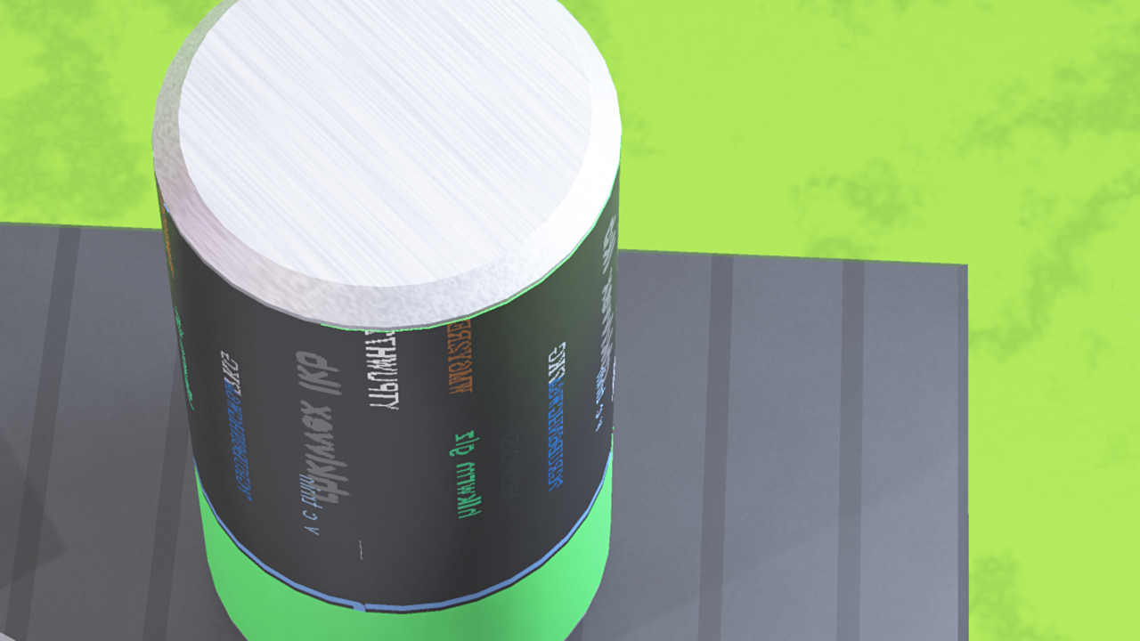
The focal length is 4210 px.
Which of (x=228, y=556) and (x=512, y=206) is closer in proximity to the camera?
(x=512, y=206)

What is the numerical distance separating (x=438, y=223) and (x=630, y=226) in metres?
0.910

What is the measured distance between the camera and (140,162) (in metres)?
1.501

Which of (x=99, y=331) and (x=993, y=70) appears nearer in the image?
(x=99, y=331)

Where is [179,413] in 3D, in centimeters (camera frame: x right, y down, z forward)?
(-6.5, 1.6, 70.5)

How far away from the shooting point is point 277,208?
0.580m

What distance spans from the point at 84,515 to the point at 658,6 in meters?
0.865

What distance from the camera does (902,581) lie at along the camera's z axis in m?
0.688

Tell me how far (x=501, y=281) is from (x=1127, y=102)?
967 mm

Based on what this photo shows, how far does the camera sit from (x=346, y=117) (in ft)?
1.930

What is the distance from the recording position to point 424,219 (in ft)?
1.900

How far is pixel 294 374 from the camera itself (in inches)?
23.21

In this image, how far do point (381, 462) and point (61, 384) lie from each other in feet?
0.388

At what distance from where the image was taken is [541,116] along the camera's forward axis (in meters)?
0.588

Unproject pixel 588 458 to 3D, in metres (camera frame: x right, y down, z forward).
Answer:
(0.003, 0.021, 0.638)

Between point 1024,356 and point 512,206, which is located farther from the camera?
point 1024,356

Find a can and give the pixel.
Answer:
(395, 312)

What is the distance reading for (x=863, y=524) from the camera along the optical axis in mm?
694
